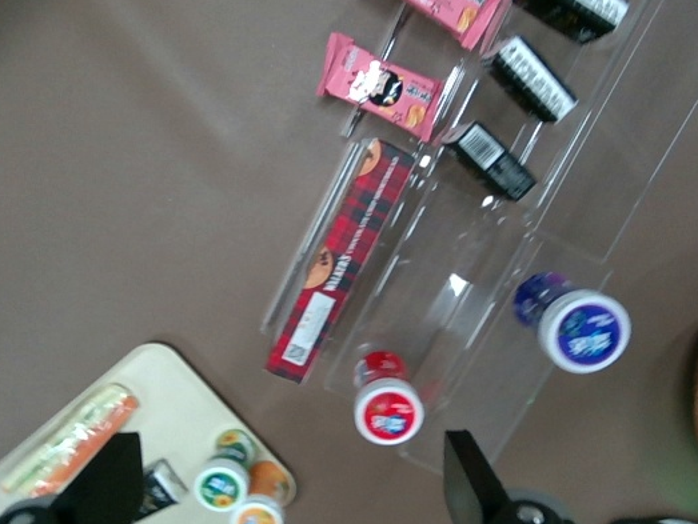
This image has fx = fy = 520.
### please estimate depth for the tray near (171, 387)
60.7 centimeters

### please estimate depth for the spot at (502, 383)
60.7 centimeters

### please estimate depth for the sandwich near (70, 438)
60.6 centimeters

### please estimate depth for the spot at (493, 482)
11.2 centimeters

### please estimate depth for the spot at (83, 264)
57.5 centimeters

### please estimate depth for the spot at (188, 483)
63.5 centimeters

